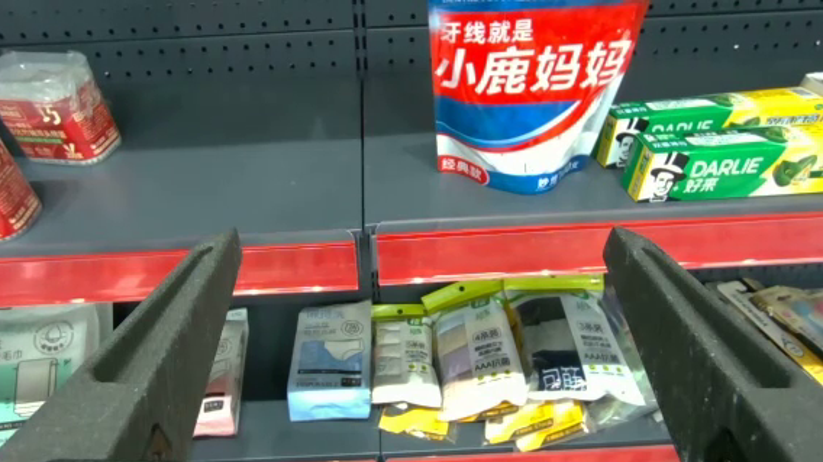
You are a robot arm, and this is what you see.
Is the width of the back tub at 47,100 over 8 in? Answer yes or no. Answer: no
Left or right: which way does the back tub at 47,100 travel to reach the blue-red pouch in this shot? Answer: right
